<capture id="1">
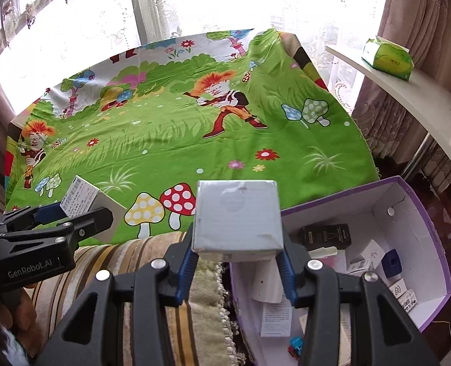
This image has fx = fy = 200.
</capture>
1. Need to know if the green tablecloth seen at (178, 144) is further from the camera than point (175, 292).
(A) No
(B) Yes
B
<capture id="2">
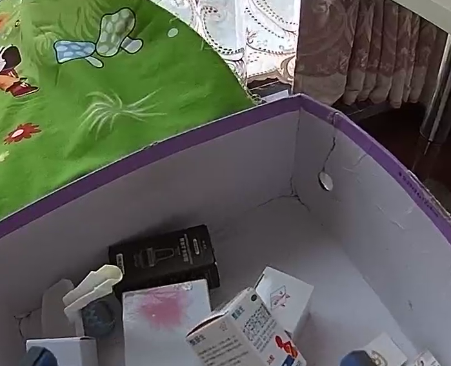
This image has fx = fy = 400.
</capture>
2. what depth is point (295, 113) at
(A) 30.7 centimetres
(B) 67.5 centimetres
A
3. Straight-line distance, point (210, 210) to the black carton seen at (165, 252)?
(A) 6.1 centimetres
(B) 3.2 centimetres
A
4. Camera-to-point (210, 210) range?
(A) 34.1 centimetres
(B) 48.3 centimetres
A
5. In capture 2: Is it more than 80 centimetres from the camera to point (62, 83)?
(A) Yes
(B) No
B
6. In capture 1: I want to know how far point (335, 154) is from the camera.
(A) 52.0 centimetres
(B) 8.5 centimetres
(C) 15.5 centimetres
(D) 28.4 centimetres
D
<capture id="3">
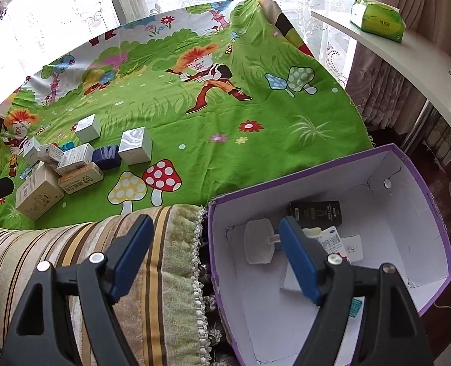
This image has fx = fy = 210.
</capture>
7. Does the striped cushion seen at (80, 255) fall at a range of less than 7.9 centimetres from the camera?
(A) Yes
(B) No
B
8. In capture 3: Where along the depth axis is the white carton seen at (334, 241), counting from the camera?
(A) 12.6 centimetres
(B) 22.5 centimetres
B
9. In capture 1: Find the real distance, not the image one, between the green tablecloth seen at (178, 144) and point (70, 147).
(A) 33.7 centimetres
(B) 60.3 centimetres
A
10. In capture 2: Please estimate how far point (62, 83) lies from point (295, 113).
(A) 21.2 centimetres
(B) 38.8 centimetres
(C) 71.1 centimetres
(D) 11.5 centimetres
A
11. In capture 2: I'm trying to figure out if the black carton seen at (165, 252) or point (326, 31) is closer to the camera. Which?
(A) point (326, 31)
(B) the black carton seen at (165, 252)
B
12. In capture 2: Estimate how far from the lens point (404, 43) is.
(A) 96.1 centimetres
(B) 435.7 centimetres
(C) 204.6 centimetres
A
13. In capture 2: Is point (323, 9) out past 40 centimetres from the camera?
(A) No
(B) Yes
B
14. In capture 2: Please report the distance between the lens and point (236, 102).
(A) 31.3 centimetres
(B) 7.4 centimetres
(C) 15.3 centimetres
A
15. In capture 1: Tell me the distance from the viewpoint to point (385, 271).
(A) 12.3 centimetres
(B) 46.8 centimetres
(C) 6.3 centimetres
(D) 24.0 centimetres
D
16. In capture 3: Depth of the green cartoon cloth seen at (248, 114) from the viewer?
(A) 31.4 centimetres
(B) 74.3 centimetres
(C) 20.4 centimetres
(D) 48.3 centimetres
A
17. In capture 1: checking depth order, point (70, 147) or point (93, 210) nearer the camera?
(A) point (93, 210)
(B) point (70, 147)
A
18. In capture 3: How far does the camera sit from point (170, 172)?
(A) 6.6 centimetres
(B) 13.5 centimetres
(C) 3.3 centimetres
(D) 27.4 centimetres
D
